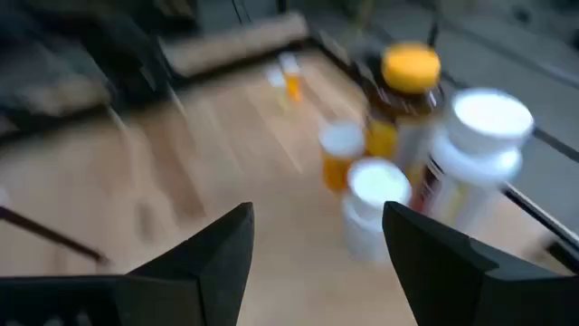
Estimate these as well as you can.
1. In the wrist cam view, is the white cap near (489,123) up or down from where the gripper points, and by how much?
Up 0.4 in
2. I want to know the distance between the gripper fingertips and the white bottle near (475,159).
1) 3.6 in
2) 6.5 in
2) 6.5 in
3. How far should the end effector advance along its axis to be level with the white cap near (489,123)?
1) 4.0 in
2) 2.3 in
1) 4.0 in
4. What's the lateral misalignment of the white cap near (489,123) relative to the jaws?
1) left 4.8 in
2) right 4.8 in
2) right 4.8 in
